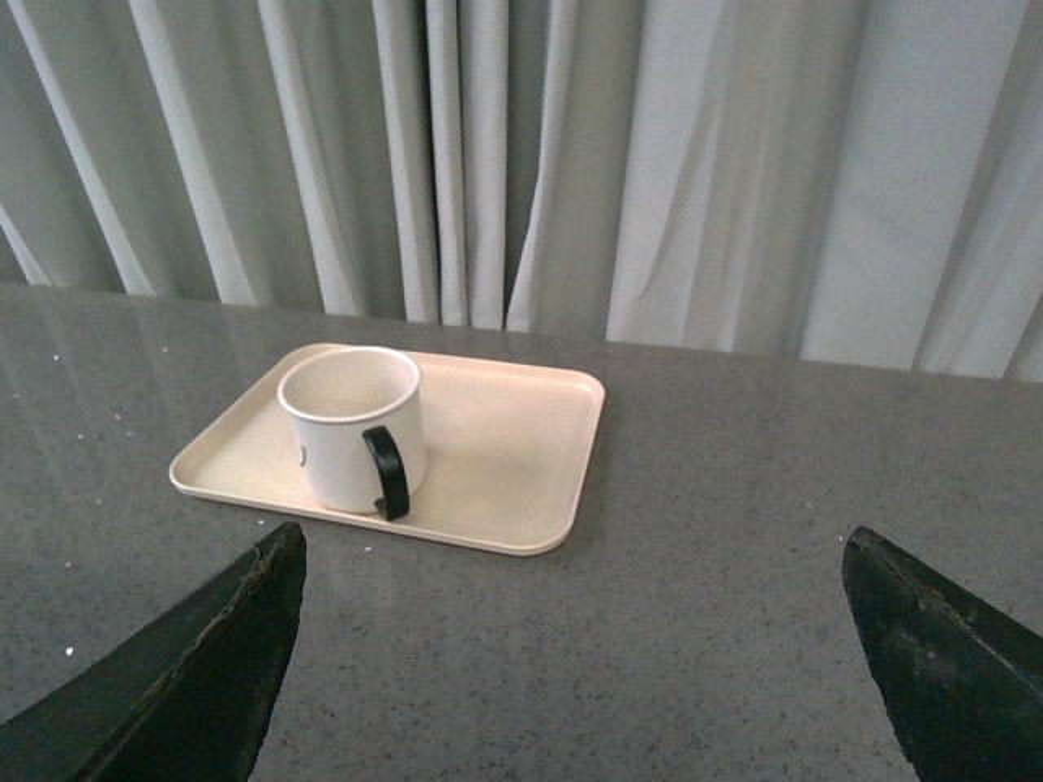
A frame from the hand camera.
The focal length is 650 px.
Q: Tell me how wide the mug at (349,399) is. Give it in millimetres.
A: Just about 79 millimeters.
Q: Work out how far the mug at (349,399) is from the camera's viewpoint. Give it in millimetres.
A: I'd estimate 482 millimeters.
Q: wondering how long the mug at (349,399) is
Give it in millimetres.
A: It's 119 millimeters long.
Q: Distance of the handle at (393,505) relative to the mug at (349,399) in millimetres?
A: Roughly 111 millimeters.
